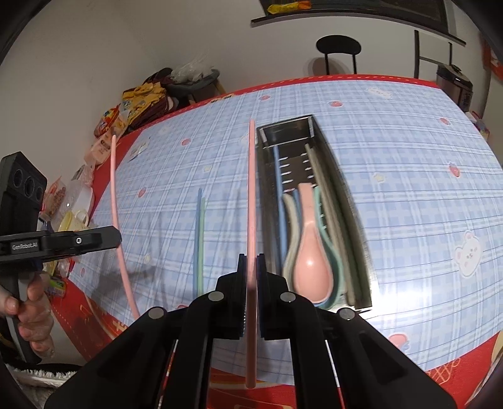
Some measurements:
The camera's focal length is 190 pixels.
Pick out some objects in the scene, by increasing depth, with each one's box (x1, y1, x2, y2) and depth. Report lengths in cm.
pink spoon: [293, 183, 334, 304], 17.1 cm
teal spoon: [314, 186, 344, 310], 17.3 cm
blue chopstick: [273, 145, 288, 269], 22.1 cm
metal cutlery tray: [256, 115, 377, 310], 29.1 cm
clear plastic bag: [171, 53, 212, 83], 85.6 cm

